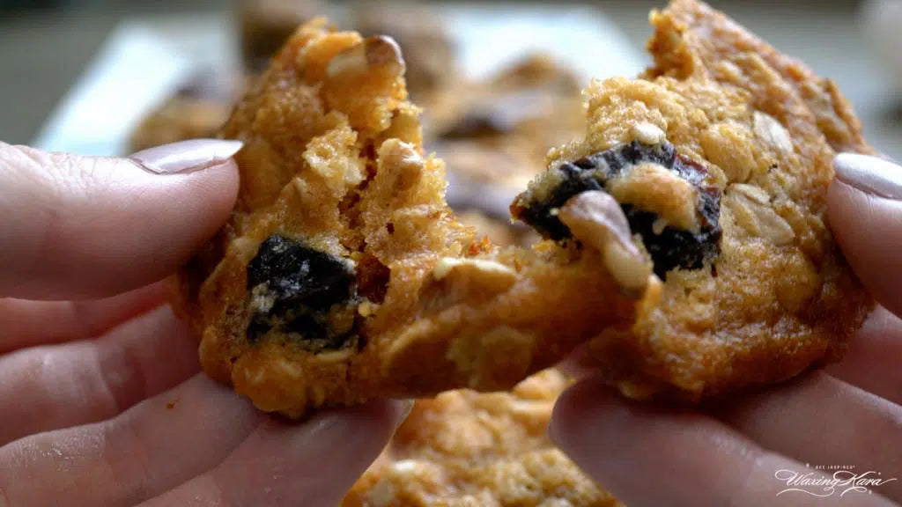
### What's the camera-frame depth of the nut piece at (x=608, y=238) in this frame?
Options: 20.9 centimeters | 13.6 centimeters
13.6 centimeters

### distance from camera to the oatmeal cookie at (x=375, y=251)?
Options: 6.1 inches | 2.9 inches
6.1 inches

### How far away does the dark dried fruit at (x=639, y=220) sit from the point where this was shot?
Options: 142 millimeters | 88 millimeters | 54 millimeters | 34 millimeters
142 millimeters

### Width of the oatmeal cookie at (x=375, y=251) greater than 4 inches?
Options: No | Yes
No

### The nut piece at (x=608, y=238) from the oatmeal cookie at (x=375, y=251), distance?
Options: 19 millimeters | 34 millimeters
34 millimeters

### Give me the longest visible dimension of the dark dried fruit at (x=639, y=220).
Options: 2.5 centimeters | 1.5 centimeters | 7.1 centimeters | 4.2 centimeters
2.5 centimeters

